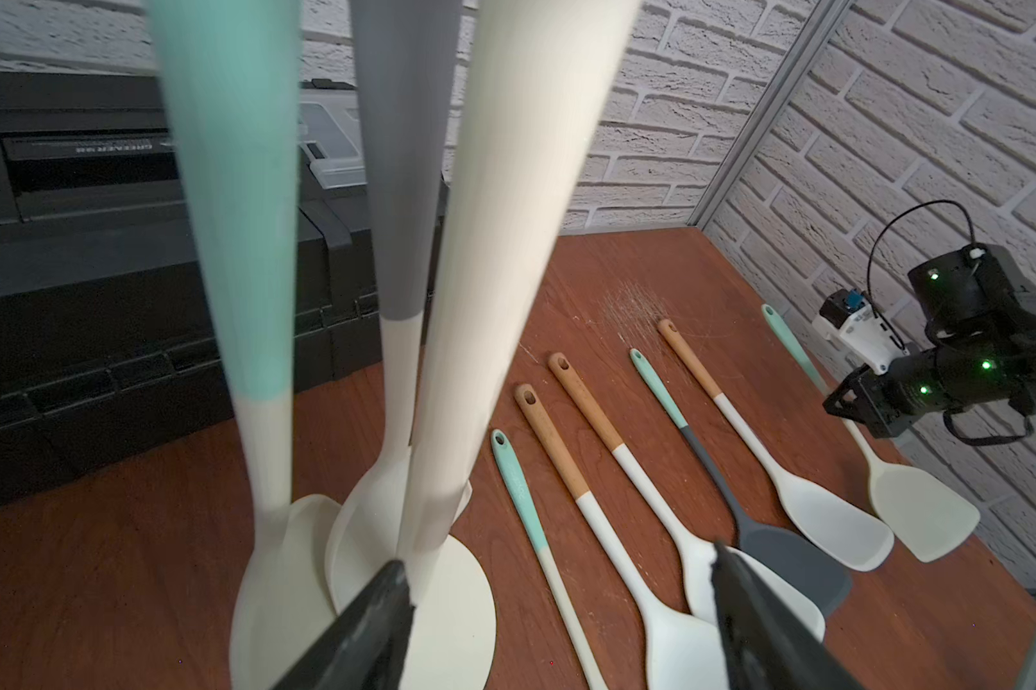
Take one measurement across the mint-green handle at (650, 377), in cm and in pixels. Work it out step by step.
Actual size ~ 11.0 cm
Edge pixels: (631, 349), (685, 426)
Size in the image = sqrt((685 - 631)**2 + (426 - 349)**2) = 94 px
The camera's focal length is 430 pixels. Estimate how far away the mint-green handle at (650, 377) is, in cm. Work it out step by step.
Distance from the camera = focal length * actual size / size in the image = 430 * 11.0 / 94 = 50.3 cm
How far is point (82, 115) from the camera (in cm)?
27.0
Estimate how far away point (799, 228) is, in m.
0.74
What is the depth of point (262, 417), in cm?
9.0
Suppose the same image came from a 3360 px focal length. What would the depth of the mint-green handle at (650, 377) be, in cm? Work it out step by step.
Distance from the camera = focal length * actual size / size in the image = 3360 * 11.0 / 94 = 393.2 cm
